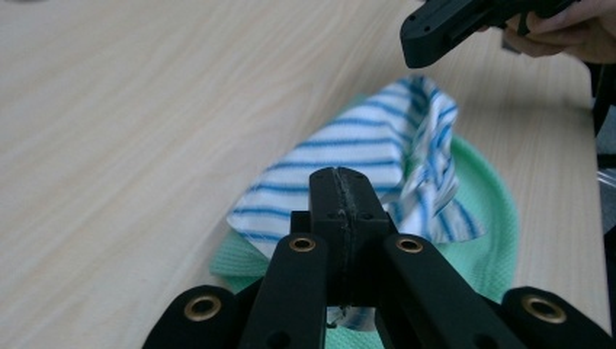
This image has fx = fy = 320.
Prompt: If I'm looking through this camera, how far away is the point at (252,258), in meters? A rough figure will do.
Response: 0.17

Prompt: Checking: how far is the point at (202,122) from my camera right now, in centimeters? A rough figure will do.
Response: 23

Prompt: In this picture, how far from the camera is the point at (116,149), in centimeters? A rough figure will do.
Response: 21

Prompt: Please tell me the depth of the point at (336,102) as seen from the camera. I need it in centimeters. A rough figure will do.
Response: 26

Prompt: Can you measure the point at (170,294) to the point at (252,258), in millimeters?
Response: 44

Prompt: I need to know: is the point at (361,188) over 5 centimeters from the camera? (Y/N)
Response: Y

